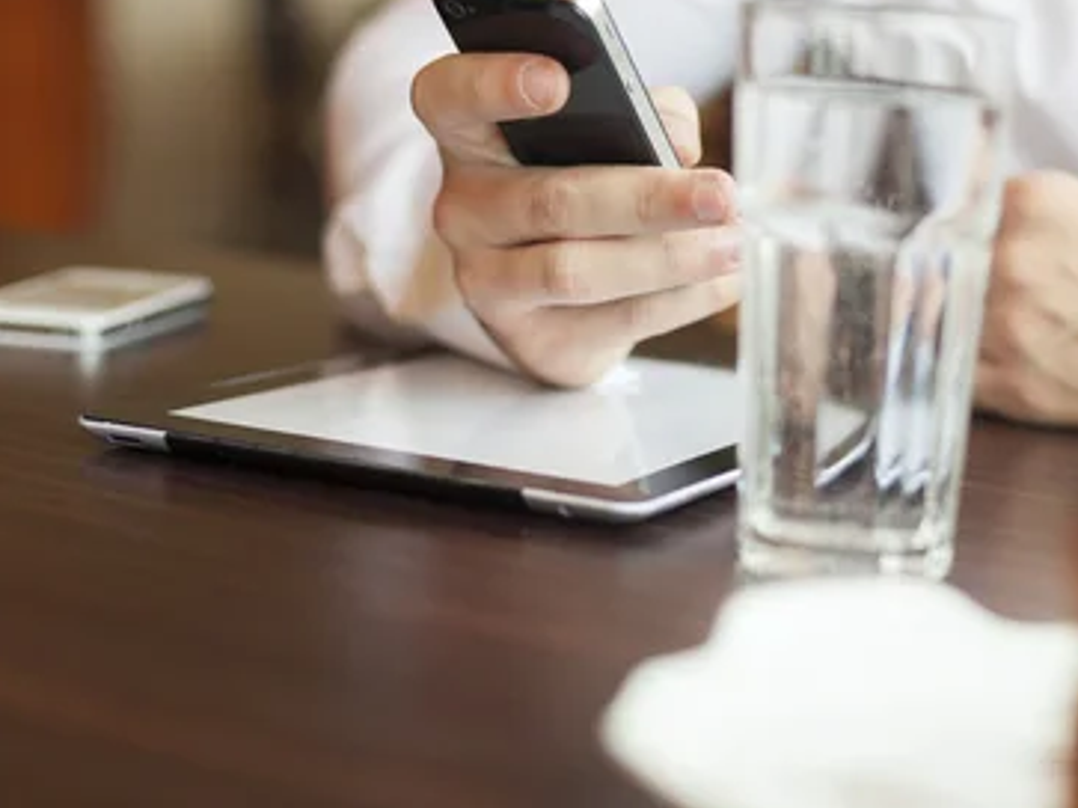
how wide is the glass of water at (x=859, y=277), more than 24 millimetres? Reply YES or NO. YES.
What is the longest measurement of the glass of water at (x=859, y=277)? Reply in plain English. The overall length of the glass of water at (x=859, y=277) works out to 14.0 centimetres.
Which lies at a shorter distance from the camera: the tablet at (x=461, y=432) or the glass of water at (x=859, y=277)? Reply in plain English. Of the tablet at (x=461, y=432) and the glass of water at (x=859, y=277), the camera is closer to the glass of water.
